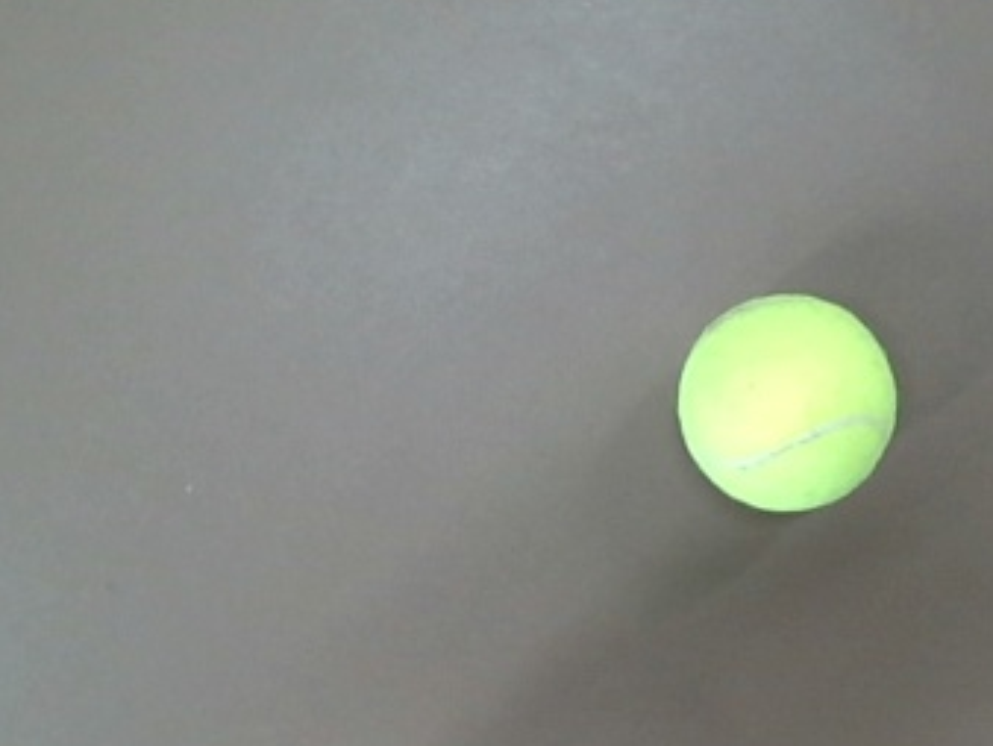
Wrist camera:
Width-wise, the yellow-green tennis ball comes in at 63 mm.
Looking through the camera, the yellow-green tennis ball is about 326 mm away.
